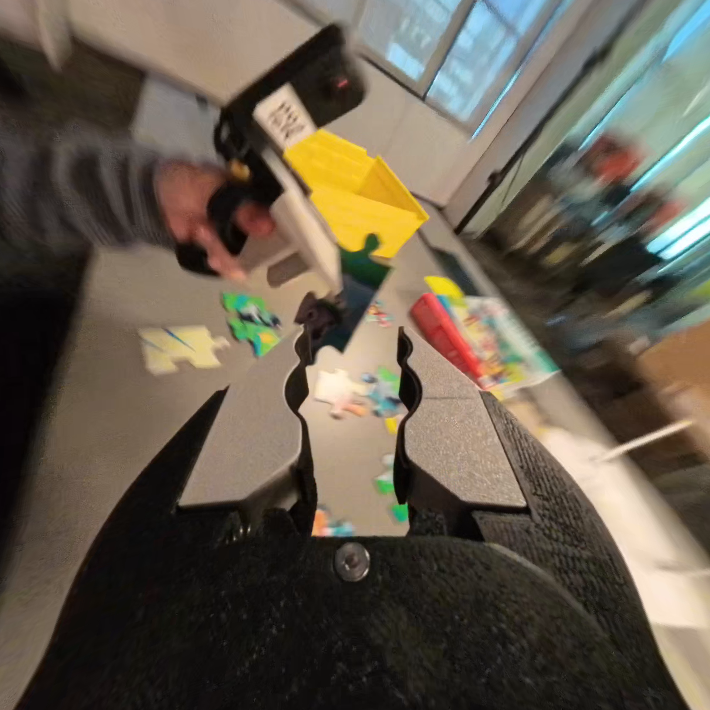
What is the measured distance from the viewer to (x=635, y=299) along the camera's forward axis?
4.261 metres

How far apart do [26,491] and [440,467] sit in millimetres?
256

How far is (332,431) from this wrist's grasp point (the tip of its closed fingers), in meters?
0.176

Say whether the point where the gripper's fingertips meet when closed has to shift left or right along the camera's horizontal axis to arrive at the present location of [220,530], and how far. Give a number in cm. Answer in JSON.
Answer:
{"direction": "left", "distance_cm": 2.6}

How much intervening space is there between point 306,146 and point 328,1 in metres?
2.586

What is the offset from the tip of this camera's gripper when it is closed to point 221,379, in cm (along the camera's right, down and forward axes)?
(-12.6, 3.6, 12.8)

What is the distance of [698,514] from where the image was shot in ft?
6.195

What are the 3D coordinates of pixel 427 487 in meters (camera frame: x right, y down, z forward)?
(0.017, 0.030, 0.068)

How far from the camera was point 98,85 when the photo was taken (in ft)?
5.621

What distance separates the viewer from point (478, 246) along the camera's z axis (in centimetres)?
344.6

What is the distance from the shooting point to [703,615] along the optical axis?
371 mm

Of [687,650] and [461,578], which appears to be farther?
[687,650]

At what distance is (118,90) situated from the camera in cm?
178.1

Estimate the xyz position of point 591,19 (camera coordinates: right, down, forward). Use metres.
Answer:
(1.919, -2.716, 2.413)

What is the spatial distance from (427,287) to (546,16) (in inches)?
140.88

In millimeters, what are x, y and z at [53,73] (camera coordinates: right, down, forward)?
(-1609, -1504, 1589)

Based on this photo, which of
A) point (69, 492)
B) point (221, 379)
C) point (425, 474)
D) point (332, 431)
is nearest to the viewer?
point (425, 474)

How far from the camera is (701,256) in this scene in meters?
4.278

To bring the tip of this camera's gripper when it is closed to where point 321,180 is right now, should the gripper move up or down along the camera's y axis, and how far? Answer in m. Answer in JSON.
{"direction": "up", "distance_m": 0.338}

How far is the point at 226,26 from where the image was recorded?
199.0 cm

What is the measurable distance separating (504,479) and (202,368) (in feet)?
0.908

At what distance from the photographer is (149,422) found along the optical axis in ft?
0.766

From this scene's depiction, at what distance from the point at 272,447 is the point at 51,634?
0.664 feet

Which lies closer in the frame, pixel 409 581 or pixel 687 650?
pixel 409 581

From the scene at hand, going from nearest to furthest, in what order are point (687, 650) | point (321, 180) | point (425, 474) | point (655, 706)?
point (655, 706), point (425, 474), point (687, 650), point (321, 180)

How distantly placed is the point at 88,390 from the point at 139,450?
0.063 meters
